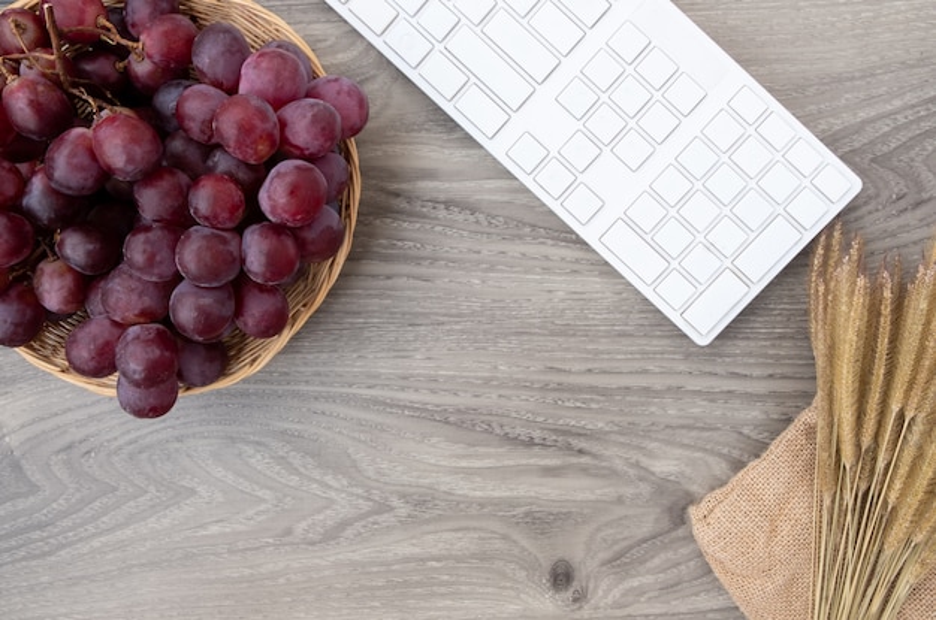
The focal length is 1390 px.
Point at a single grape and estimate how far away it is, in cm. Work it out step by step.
Position in the image: (135, 298)
Opposite edges: (102, 289), (168, 307)
Size in pixels = sqrt((168 - 102)^2 + (307 - 289)^2) = 68 px
Actual size ≈ 3.0 cm
Distance from the camera = focal length * actual size / size in pixels = 1390 * 3.0 / 68 = 61.3 cm
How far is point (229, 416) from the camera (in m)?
0.746
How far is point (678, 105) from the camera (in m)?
0.701
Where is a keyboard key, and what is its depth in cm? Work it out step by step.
Position in the image: (489, 67)
Opposite edges: (453, 35), (525, 100)
Size in pixels = sqrt((525 - 453)^2 + (100 - 35)^2) = 97 px
Actual size ≈ 4.9 cm
Distance from the camera = focal length * actual size / size in pixels = 1390 * 4.9 / 97 = 70.2 cm
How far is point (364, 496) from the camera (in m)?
0.750
